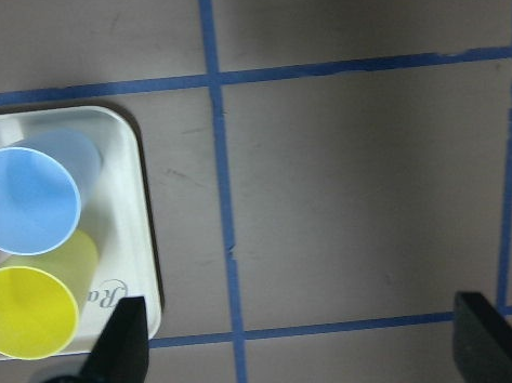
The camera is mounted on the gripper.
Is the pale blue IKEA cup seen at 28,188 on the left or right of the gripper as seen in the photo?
Left.
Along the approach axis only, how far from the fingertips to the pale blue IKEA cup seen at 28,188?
23.2 centimeters.
